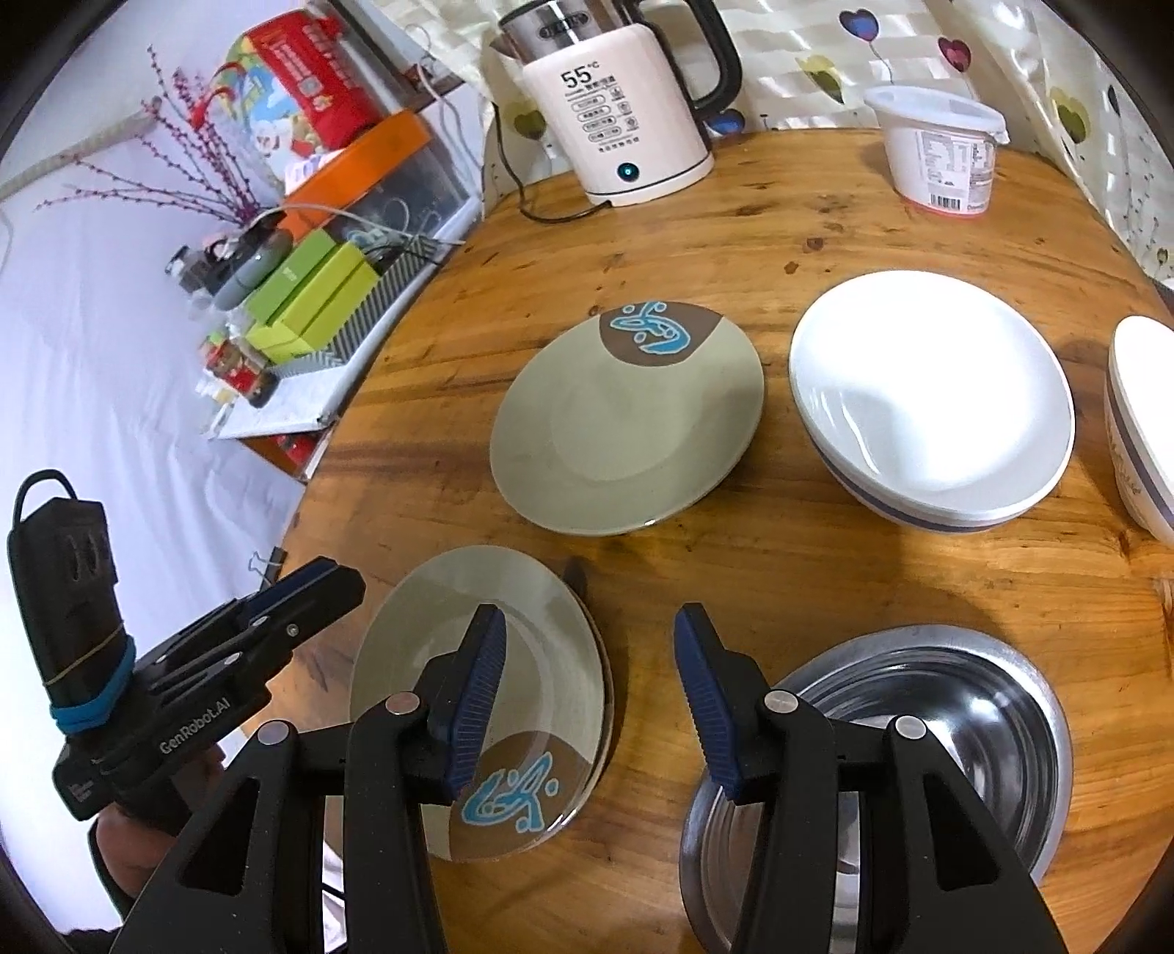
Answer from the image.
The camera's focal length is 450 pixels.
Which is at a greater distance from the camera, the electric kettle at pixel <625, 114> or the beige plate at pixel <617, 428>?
the electric kettle

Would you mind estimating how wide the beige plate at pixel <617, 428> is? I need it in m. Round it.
0.15 m

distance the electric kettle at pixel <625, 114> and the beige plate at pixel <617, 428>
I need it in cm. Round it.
31 cm

